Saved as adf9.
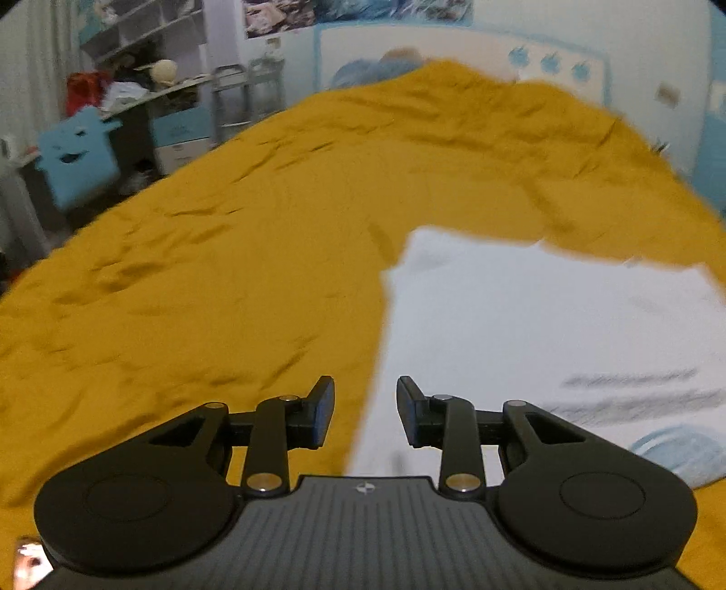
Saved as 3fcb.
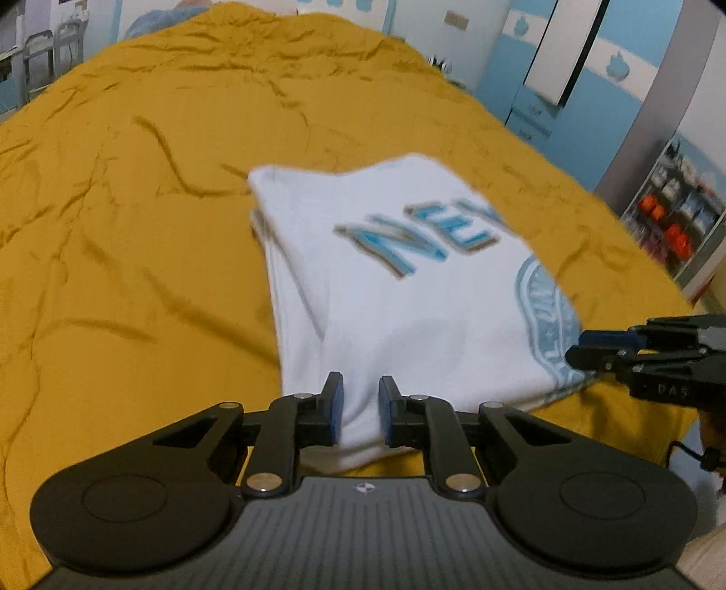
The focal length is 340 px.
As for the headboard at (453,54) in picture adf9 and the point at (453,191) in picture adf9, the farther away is the headboard at (453,54) in picture adf9.
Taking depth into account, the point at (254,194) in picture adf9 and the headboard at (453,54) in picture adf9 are 1393 millimeters apart.
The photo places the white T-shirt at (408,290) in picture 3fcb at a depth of 222 millimeters.
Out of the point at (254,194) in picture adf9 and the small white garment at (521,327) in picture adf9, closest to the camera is the small white garment at (521,327) in picture adf9.
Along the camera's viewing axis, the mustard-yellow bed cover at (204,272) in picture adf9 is 374 millimeters out.
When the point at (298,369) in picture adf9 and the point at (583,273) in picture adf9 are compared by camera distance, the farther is the point at (583,273) in picture adf9.
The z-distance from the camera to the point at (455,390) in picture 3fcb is 171 millimeters.
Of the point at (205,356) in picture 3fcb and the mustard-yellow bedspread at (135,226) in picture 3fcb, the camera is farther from the mustard-yellow bedspread at (135,226) in picture 3fcb.
